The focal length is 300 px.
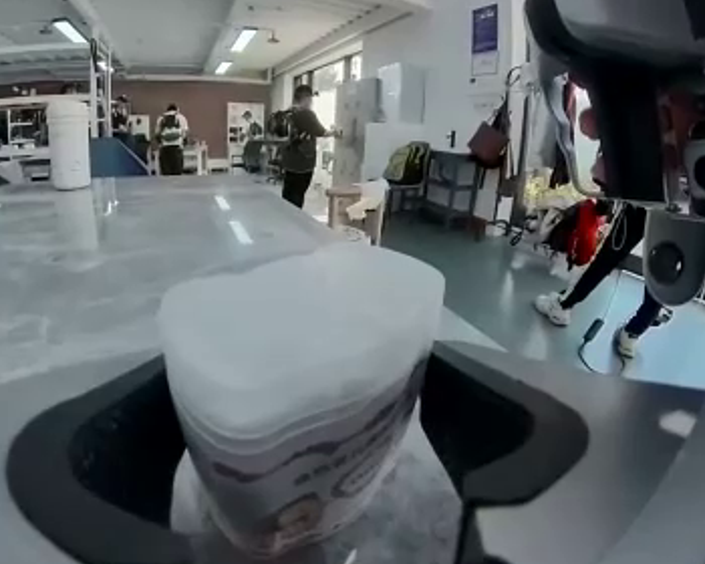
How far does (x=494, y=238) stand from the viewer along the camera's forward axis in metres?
2.817

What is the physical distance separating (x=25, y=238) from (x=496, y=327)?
68.84 inches

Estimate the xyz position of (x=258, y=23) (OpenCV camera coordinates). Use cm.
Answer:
(-127.5, -369.8, 321.0)

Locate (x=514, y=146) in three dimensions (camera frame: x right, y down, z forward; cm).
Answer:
(152.2, -114.9, 247.9)

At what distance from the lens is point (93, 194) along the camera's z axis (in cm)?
42.3

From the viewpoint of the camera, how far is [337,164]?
4158 millimetres

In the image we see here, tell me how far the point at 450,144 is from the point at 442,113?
0.374 meters

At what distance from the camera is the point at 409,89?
2907 millimetres

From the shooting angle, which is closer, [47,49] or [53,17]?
[47,49]

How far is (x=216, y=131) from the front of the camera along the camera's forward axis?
15.163 ft

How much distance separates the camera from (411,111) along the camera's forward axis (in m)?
3.037

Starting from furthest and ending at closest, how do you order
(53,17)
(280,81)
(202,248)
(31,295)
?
(280,81) > (53,17) > (202,248) > (31,295)

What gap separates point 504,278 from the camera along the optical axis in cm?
207.4

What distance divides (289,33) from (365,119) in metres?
2.278

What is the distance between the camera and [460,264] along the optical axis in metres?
2.267

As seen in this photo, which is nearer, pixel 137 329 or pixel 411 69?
pixel 137 329

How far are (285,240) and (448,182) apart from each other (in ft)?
9.487

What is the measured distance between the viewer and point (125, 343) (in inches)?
5.91

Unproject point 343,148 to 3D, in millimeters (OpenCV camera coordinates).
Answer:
(-90, -1831, 3918)

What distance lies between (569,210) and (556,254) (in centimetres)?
38.3

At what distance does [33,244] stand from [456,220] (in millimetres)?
3279

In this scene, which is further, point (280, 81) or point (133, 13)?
point (280, 81)

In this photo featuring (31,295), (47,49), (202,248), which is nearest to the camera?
(31,295)
